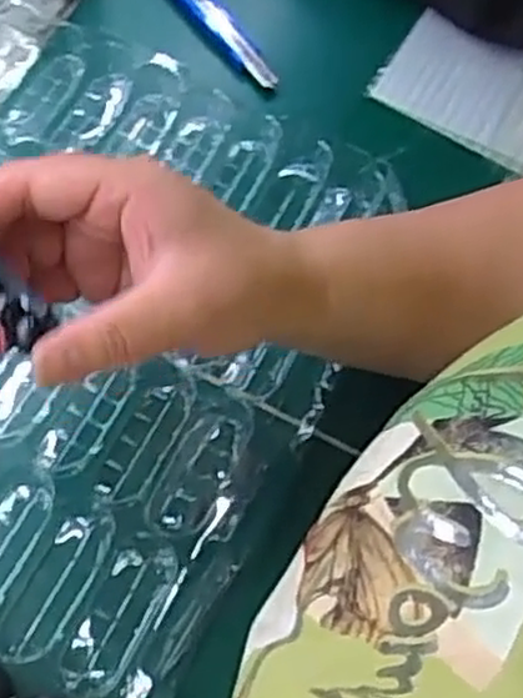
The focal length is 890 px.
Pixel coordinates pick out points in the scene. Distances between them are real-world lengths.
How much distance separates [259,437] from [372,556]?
12.8 cm

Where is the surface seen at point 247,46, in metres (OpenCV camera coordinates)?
(-0.008, -0.182, 0.531)

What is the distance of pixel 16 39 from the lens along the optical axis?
52.3 centimetres

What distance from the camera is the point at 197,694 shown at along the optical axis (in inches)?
15.50

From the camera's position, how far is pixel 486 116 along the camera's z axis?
0.532 meters

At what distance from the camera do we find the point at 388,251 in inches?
15.34

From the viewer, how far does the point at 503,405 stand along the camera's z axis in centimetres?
30.7

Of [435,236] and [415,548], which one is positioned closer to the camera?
[415,548]

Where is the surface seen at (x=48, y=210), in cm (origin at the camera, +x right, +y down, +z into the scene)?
(-8.0, -5.2, 32.7)

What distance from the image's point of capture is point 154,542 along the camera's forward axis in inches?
16.32

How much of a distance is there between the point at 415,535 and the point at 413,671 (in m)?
0.048

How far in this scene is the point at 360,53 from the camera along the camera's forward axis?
54.6 centimetres

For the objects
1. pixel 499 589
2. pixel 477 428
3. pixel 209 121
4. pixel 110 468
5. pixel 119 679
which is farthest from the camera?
pixel 209 121

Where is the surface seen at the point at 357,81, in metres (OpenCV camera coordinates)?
(0.058, -0.162, 0.540)

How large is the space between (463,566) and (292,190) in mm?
262

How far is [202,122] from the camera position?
1.657ft

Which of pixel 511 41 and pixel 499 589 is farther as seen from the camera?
pixel 511 41

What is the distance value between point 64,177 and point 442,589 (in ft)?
0.636

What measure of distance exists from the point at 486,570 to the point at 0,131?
1.149 feet

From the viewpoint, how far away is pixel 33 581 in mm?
404

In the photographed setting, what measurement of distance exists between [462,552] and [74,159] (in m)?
0.194

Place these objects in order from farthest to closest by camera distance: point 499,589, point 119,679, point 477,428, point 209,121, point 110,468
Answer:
1. point 209,121
2. point 110,468
3. point 119,679
4. point 477,428
5. point 499,589

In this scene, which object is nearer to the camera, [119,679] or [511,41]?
[119,679]
